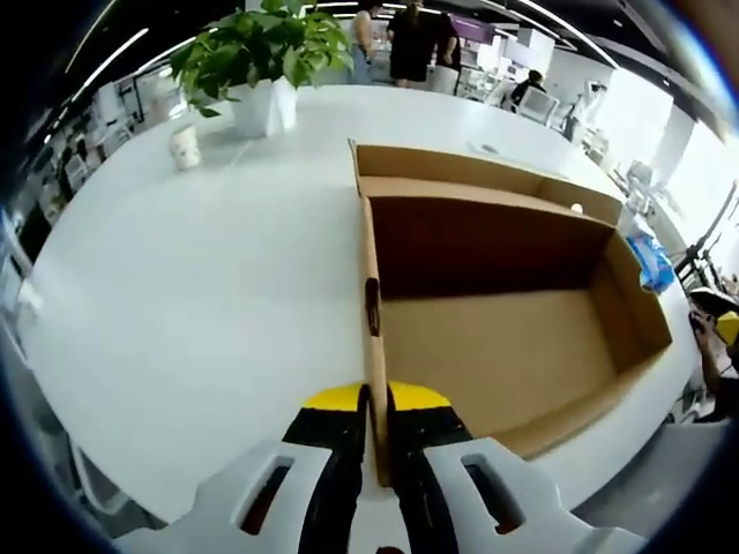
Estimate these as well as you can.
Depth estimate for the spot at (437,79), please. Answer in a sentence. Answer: The distance from the camera to the spot at (437,79) is 2004 mm.
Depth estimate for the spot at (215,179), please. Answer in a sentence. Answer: The distance from the camera to the spot at (215,179) is 310 mm.
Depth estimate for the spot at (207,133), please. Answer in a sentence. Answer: The distance from the camera to the spot at (207,133) is 455 mm.
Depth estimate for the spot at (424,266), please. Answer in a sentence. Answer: The distance from the camera to the spot at (424,266) is 192 mm.
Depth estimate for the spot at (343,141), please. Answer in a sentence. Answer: The distance from the camera to the spot at (343,141) is 389 mm.
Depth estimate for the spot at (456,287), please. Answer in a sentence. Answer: The distance from the camera to the spot at (456,287) is 209 mm.
